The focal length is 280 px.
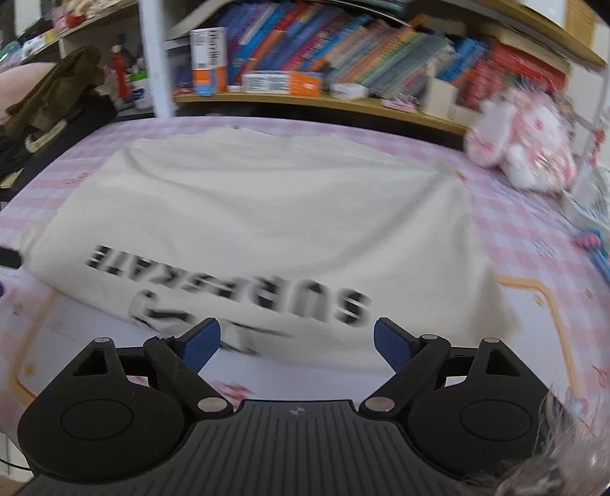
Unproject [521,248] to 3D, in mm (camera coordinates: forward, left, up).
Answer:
(269, -274, 8)

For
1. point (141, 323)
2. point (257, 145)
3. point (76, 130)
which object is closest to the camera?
point (141, 323)

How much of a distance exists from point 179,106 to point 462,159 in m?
0.58

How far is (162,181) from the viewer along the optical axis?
331 mm

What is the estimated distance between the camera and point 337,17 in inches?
15.55

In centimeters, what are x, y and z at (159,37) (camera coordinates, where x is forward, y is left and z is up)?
(39.4, 27.2, 43.2)

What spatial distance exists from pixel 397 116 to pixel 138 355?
53.0 cm

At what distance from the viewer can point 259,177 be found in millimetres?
334

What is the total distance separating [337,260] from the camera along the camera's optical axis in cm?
24.6

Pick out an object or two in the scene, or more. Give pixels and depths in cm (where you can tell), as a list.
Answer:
- olive garment (57,88)
- pink-and-white plush toy (522,141): 32.9 cm
- bookshelf (343,46): 44.2 cm

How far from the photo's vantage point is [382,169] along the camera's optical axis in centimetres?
34.2

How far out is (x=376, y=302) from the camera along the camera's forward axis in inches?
8.49

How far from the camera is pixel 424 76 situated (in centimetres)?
43.8

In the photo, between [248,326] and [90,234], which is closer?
[248,326]

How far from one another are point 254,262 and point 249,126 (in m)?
0.32

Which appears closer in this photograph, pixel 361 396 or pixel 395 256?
pixel 361 396

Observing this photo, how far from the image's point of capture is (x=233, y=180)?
0.33 meters

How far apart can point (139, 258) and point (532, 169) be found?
559mm
